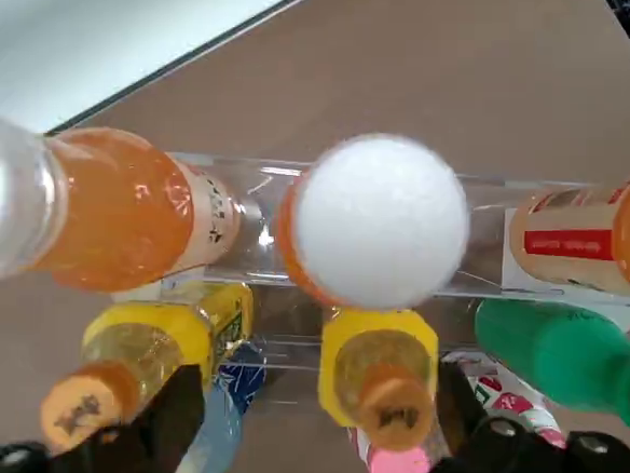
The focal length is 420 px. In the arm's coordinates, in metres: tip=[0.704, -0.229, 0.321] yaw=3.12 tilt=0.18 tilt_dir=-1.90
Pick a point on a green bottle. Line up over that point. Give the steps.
Green bottle: at (566, 349)
Spot straight below the gripper: (324, 349)
Error right in the image ≈ 0.147 m
Error up in the image ≈ -0.020 m
Image right, in the arm's axes = (cos(yaw), sin(yaw)) = (cos(3.12), sin(3.12)) = (-1.000, 0.022)
Image up, in the arm's axes = (-sin(yaw), cos(yaw)) = (-0.022, -1.000)
Move = error right * image right + error up * image up = 0.147 * (-1.000, 0.022) + (-0.020) * (-0.022, -1.000) = (-0.147, 0.023) m
Target = tip + move = (0.704, -0.229) + (-0.147, 0.023) = (0.557, -0.206) m
Distance to move = sqrt((-0.147)^2 + 0.023^2) = 0.149 m
Already lined up (within 0.02 m)? 0.149 >= 0.02, so no
